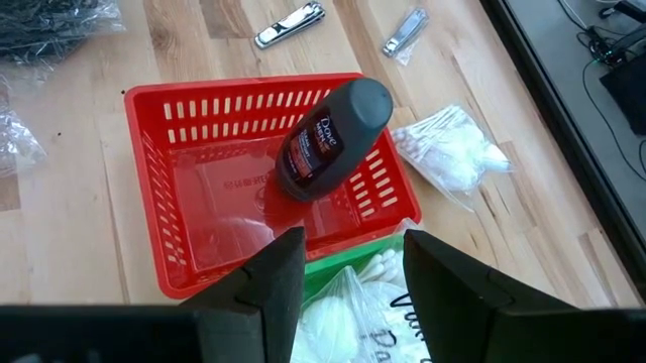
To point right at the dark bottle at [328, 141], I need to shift 0.3 inches left and 0.6 inches up.
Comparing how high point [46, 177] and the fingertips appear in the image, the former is higher.
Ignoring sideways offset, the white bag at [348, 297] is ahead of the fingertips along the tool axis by 1.7 inches.
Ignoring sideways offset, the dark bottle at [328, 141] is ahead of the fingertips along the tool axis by 2.8 inches.
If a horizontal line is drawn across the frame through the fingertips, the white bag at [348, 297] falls below it.
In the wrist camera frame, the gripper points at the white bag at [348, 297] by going down.
